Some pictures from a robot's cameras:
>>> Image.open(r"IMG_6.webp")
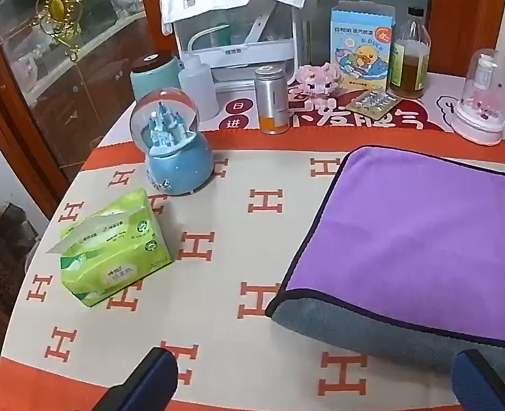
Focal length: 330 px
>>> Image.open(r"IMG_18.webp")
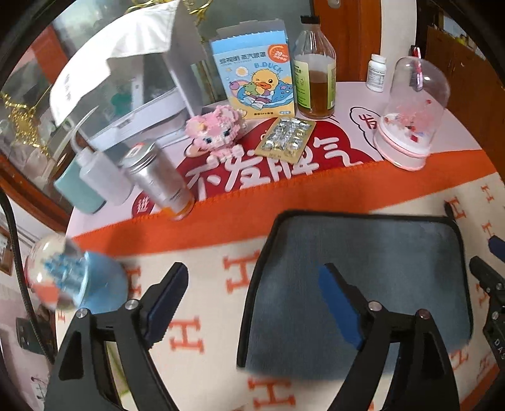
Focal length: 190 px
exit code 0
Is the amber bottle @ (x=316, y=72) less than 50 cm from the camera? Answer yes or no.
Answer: yes
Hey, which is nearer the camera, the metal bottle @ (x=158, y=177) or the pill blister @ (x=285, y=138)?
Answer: the metal bottle
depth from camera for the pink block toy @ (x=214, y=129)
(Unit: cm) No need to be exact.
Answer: 26 cm
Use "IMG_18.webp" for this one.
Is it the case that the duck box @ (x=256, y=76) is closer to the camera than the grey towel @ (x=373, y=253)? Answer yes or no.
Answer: no
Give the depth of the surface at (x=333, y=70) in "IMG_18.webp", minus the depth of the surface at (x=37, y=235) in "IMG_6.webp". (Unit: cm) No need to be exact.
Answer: -119 cm
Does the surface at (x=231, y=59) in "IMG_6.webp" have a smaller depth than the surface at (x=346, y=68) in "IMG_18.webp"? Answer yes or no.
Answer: no
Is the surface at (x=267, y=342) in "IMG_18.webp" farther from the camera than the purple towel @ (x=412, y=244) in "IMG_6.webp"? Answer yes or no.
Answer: no
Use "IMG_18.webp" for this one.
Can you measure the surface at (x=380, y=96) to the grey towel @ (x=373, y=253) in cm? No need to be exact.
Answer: 42 cm
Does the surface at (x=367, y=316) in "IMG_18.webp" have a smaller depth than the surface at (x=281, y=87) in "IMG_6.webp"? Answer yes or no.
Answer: yes
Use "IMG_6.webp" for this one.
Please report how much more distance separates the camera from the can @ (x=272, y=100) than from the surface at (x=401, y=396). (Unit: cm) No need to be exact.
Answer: 27 cm
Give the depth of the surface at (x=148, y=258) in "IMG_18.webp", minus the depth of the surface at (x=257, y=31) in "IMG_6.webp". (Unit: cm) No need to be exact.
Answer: -35 cm
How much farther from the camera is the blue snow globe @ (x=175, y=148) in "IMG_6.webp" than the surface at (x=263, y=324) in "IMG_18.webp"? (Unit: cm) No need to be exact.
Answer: 28 cm
